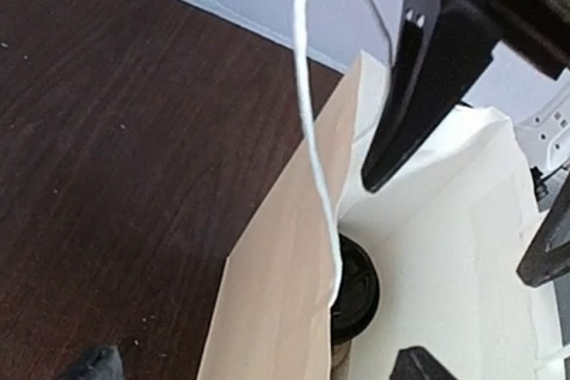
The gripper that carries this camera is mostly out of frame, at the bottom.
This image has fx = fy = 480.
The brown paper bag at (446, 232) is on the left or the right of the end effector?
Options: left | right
right

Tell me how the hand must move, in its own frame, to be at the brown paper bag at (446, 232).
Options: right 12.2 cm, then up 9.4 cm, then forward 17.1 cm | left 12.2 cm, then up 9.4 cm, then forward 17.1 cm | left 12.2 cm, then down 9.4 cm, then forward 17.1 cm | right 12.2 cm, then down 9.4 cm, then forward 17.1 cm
right 12.2 cm, then down 9.4 cm, then forward 17.1 cm

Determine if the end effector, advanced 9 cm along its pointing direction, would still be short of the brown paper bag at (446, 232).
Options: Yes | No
Yes

